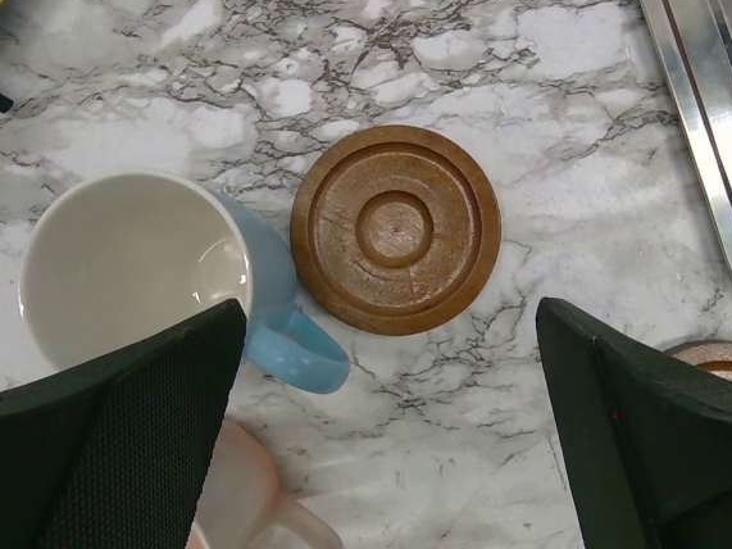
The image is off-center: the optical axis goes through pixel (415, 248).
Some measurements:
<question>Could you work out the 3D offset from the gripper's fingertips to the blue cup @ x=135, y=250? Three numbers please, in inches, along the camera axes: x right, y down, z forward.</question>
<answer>-4.5, -0.7, 2.6</answer>
